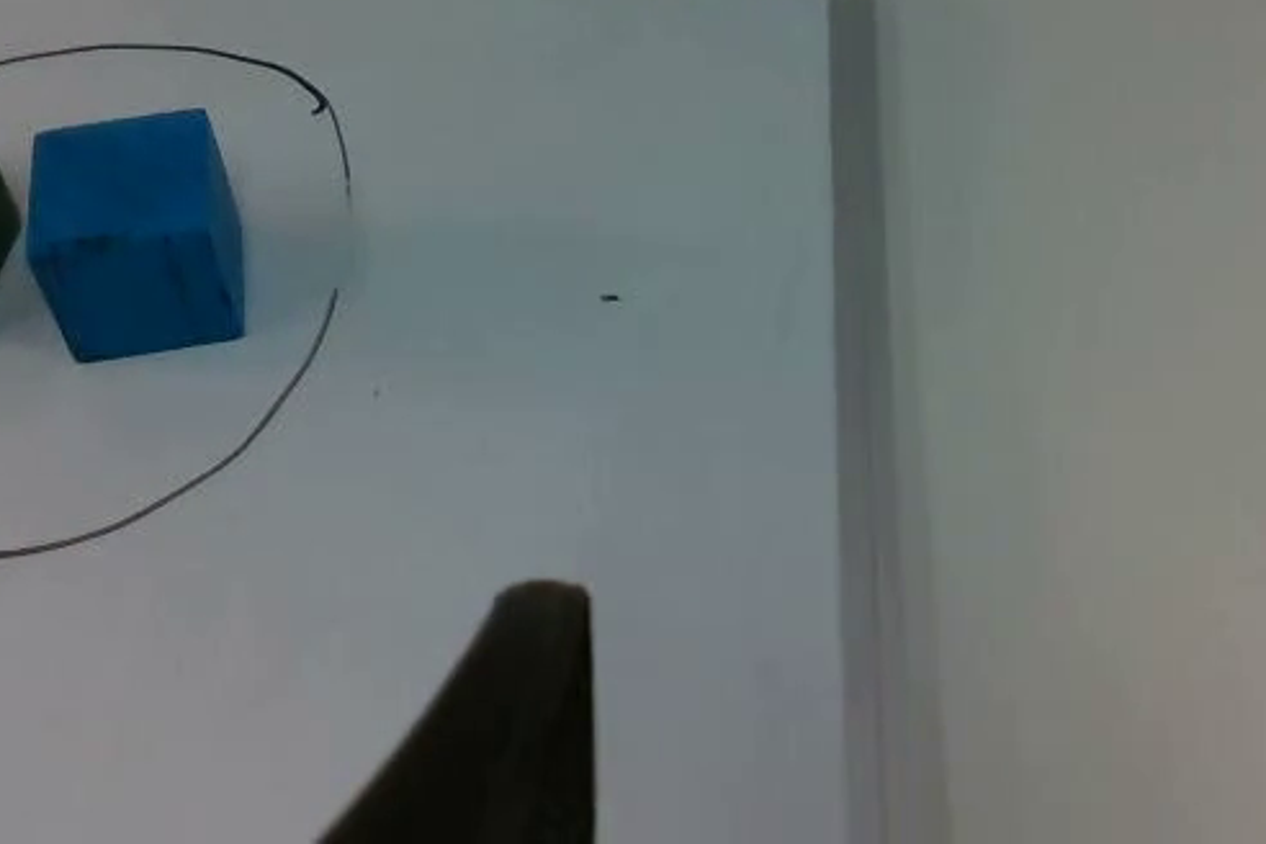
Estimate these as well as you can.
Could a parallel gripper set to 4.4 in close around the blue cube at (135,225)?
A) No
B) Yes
B) Yes
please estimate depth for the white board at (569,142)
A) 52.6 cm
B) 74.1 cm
A) 52.6 cm
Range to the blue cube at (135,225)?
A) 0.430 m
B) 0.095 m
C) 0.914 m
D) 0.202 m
A) 0.430 m
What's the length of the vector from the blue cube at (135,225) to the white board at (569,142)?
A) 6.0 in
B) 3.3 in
A) 6.0 in
